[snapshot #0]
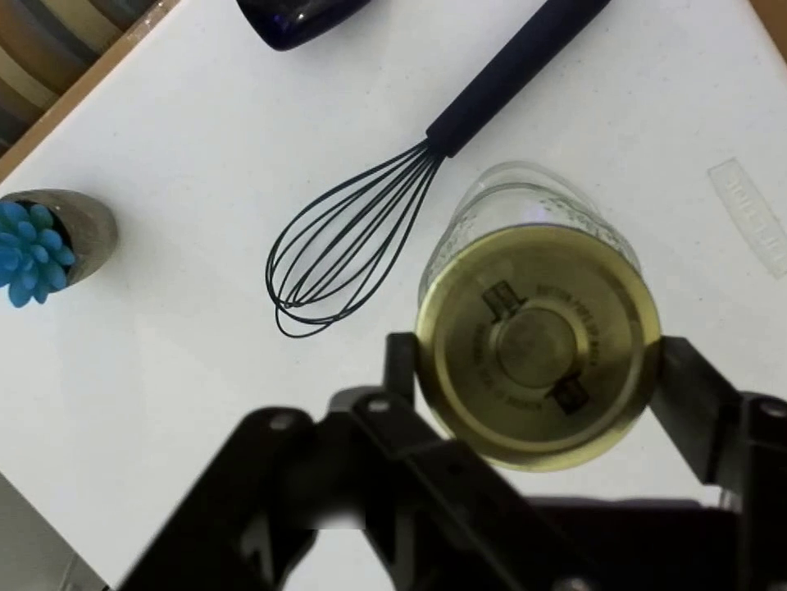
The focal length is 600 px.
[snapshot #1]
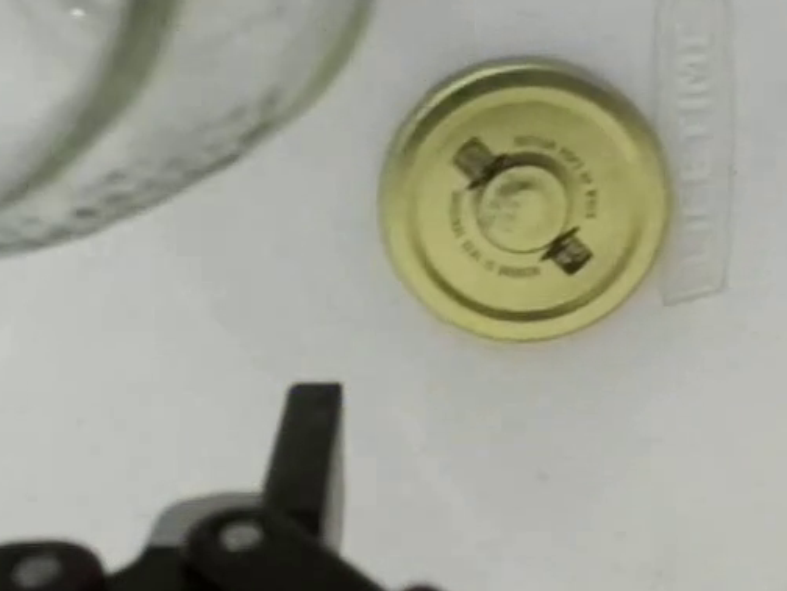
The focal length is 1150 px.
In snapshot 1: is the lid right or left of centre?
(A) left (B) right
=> B
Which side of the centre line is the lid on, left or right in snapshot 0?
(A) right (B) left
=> A
